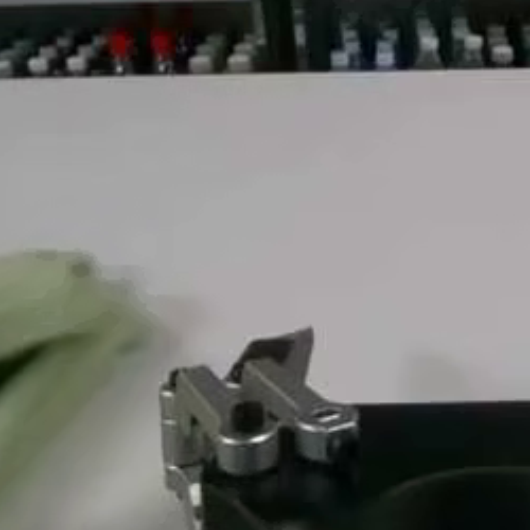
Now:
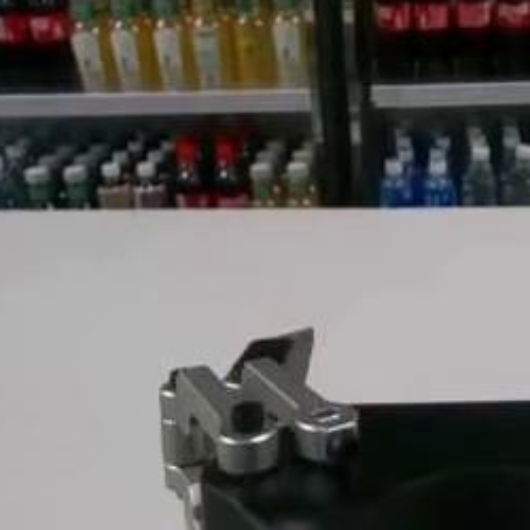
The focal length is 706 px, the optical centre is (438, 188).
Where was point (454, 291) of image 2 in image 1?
[399, 147]
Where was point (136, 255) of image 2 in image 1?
[61, 121]
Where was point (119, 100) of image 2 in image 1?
out of view
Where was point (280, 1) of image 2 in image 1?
out of view
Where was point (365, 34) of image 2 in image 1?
out of view
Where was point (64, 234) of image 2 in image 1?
out of view
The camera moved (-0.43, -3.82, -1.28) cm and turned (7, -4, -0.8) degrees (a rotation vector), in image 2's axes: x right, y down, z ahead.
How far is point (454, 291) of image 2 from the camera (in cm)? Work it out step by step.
Same point in image 1: (399, 147)
Lens distortion: small
Without the rotation = (399, 147) rotated by (-7, 4, 0.8) degrees = (448, 233)
Parallax in y = 233 - 291 = -58 px
Pixels from centre = 233 - 188 = 45 px
Depth = (focal length × move down - pixels from centre × move ahead) / parallax = (706 × (-3.82) - 45 × (-1.28)) / (-58) = (-2696.92 - (-57.6)) / (-58) = -2639.32 / (-58) = 45.5 cm
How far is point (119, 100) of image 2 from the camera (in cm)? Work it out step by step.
Same point in image 1: out of view, so can't triangulate
Estimated depth ≈ 125.6 cm
